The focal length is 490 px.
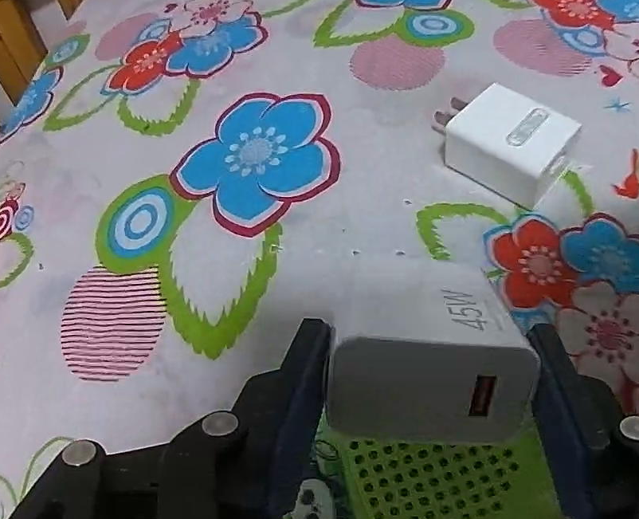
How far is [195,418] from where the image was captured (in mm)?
170

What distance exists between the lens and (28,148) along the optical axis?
0.293 m

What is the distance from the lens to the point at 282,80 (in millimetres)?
268

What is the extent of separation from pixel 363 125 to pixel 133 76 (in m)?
0.184

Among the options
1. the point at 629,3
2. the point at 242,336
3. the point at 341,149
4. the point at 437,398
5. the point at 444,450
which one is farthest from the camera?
the point at 629,3

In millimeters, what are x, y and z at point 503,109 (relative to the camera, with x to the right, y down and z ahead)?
(76, -63, 188)

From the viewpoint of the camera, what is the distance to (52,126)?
0.301m

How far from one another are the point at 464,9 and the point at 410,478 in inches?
10.91

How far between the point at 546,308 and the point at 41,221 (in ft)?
0.847

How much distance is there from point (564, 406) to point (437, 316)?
0.038m

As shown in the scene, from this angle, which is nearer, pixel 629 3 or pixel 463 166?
pixel 463 166

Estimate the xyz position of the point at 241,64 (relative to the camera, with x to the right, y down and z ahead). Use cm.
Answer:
(-5.3, -11.8, 28.7)

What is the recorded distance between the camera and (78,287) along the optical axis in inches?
8.48

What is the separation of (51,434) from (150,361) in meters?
0.059

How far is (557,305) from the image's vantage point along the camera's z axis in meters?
0.162

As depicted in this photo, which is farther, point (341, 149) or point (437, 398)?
point (341, 149)

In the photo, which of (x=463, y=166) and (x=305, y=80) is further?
(x=305, y=80)

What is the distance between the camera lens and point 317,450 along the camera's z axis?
0.484 feet

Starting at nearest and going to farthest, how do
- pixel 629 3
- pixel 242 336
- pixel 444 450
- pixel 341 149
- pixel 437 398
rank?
1. pixel 437 398
2. pixel 444 450
3. pixel 242 336
4. pixel 341 149
5. pixel 629 3

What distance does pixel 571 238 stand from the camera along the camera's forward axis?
0.175 meters

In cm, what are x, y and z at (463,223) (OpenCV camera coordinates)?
(5.7, -1.4, 19.0)

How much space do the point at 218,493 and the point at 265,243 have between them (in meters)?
0.143

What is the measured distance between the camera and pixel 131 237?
225 millimetres
